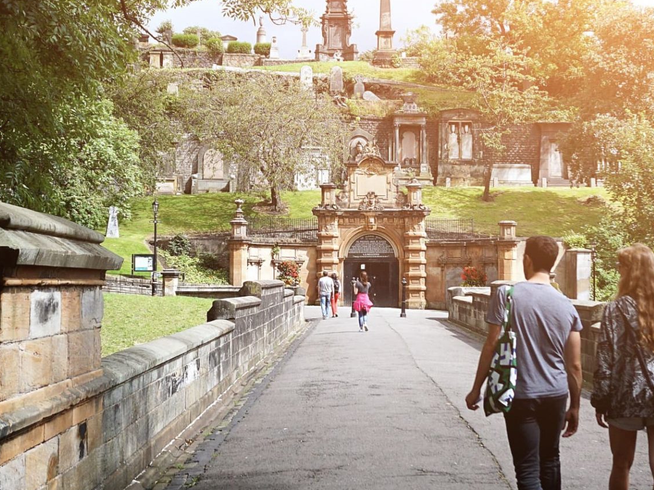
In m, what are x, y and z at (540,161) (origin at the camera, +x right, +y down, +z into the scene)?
(15.93, -6.20, 63.65)

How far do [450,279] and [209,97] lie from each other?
20.4 metres

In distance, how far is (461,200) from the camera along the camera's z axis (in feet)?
185

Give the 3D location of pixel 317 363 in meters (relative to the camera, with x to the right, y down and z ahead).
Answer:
(-0.16, 2.09, 15.01)

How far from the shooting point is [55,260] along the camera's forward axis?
452 cm

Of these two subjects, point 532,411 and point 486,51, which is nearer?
point 532,411

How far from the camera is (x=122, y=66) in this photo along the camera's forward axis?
38.9ft

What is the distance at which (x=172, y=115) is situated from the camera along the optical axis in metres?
57.0

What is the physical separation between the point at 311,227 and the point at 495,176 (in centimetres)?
2316

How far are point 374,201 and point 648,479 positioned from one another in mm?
35482

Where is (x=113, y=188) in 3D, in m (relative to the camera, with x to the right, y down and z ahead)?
(-10.07, -2.65, 40.91)

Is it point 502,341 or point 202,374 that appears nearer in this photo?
point 502,341

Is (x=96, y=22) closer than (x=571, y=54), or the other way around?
(x=96, y=22)

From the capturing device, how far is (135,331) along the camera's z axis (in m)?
23.2

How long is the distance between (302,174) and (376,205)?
678 inches

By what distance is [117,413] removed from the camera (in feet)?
19.6

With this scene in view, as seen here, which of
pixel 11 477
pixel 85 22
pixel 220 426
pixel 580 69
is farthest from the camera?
pixel 580 69

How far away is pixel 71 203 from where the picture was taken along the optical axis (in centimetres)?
3372

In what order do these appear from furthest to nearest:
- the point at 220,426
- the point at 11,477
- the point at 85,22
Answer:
1. the point at 85,22
2. the point at 220,426
3. the point at 11,477

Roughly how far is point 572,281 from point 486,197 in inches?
1416

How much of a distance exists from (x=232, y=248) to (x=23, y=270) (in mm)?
36335

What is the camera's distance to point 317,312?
117 feet

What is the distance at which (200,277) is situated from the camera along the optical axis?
4310 centimetres
